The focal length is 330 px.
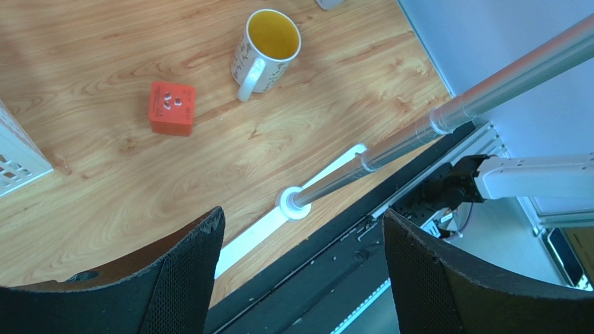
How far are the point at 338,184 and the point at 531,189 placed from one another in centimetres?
33.2

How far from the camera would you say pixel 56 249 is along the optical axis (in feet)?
1.435

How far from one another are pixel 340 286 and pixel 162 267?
0.537 m

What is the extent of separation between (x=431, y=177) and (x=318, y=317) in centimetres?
38.2

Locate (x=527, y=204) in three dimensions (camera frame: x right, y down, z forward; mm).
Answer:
(596, 97, 824)

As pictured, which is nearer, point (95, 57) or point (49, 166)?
point (49, 166)

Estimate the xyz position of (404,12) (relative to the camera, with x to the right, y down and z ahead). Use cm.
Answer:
(27.4, -39.4, 83.4)

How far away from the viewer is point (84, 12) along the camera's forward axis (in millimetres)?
519

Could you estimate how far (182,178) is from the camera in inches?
20.47

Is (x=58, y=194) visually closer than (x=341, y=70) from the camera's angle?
Yes

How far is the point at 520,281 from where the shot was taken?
0.072 meters

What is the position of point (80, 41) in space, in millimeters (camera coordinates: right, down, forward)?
(-331, -192, 507)

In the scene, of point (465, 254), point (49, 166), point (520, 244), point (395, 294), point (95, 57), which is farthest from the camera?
point (520, 244)

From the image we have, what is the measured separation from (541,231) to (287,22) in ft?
2.685

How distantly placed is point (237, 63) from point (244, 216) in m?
0.254

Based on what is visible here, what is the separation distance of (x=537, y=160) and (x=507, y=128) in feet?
1.169

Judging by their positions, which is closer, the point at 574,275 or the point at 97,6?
the point at 97,6

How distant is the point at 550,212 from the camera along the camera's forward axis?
81.4 cm

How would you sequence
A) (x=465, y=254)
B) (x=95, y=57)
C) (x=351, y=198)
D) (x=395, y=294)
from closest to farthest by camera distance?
(x=465, y=254)
(x=395, y=294)
(x=95, y=57)
(x=351, y=198)

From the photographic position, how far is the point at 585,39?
0.509 ft

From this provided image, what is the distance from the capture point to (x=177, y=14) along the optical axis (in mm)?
577

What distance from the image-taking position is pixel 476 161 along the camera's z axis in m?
0.589

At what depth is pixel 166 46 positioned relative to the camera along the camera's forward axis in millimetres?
557
